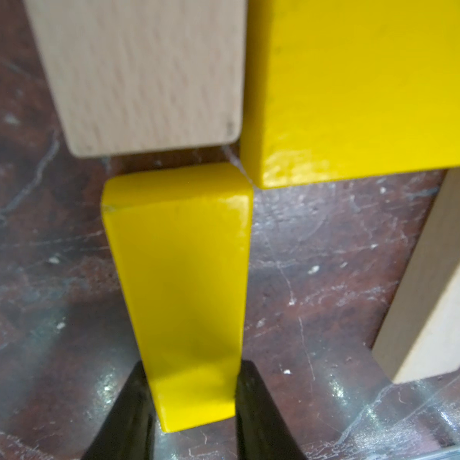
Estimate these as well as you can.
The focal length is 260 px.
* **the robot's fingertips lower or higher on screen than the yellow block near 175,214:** lower
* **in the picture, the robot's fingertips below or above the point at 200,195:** below
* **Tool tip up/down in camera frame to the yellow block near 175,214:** up
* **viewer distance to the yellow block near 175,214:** 5.3 cm
